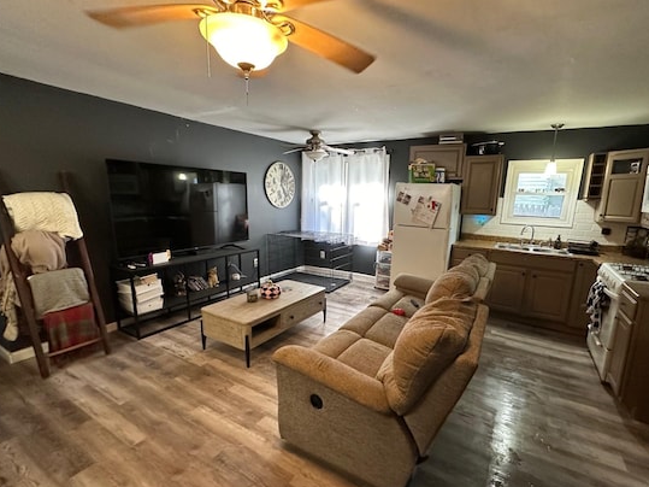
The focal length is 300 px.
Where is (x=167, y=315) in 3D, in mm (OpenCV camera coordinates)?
(-1820, 858, 3698)

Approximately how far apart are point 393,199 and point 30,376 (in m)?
4.46

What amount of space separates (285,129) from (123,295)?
106 inches

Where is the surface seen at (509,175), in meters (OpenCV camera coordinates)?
(2.43, -0.88, 3.83)

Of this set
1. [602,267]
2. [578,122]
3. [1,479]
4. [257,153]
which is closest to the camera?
[1,479]

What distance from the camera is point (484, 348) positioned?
2.86 metres

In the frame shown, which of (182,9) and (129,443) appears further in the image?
(129,443)

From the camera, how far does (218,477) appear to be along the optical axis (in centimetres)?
158

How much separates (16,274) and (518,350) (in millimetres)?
4279

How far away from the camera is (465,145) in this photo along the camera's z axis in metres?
3.84

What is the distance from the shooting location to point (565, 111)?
9.11 feet

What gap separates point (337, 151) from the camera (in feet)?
14.6

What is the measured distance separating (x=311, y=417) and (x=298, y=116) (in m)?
2.94

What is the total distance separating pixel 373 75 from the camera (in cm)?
221

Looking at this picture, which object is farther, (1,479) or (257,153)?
(257,153)

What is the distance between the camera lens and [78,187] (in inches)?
119

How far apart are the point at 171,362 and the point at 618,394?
3.50m

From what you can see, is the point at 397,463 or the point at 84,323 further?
the point at 84,323

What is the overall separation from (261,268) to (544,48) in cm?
430

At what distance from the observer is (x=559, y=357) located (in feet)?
8.78

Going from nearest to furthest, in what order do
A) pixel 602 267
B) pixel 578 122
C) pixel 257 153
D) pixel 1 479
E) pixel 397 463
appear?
pixel 397 463 → pixel 1 479 → pixel 602 267 → pixel 578 122 → pixel 257 153

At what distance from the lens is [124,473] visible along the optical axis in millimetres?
1623

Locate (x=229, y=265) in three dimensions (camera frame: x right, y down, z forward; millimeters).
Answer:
(-1268, 319, 4239)
